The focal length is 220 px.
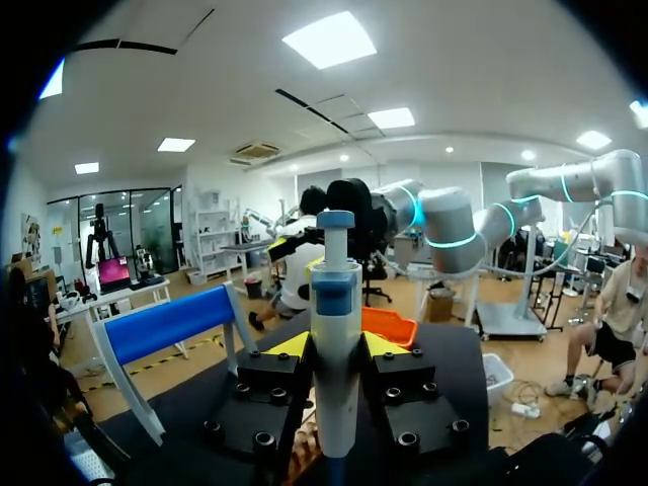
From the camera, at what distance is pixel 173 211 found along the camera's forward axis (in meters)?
4.441

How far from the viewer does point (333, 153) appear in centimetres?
423.0

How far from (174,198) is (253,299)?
3.867 m

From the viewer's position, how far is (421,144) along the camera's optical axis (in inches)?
136.68

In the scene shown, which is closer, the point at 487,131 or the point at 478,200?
the point at 487,131

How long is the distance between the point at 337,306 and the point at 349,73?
2369 mm

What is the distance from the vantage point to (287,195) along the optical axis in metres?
6.374

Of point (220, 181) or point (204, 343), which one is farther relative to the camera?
point (220, 181)

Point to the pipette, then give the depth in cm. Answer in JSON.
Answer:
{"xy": [336, 333], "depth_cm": 9.0}

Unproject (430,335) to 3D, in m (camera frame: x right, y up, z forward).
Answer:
(0.321, -0.275, 0.627)

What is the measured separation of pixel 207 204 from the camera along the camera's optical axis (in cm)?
412.7

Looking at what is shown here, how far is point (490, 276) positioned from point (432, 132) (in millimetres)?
2967

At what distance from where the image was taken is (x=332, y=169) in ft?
19.070

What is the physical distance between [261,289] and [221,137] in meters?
2.582

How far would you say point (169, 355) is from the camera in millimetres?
1417

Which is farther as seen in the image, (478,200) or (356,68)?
(478,200)

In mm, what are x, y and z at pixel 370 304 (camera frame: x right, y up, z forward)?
(471, -676, 2750)

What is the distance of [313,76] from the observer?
1630mm
